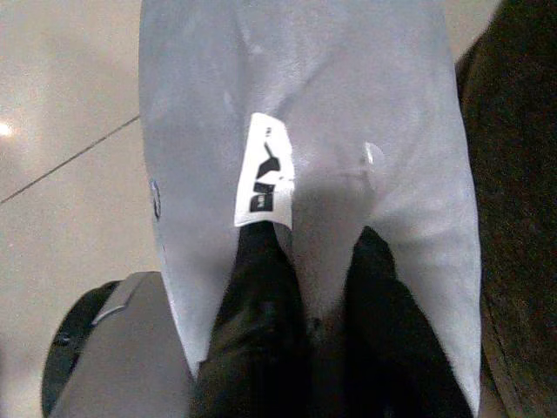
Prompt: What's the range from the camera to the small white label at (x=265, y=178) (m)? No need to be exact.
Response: 0.08

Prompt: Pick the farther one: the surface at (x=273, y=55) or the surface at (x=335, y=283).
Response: surface at (x=273, y=55)

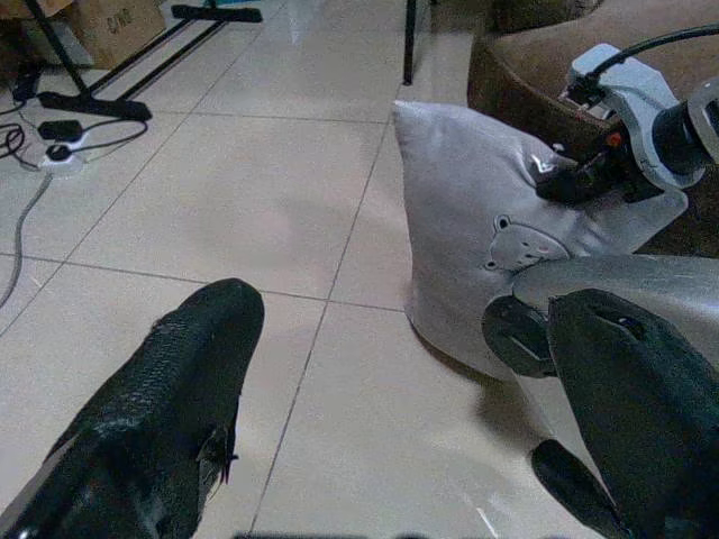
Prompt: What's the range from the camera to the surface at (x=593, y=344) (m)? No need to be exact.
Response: 0.08

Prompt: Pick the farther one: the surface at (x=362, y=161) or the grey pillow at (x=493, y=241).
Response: surface at (x=362, y=161)

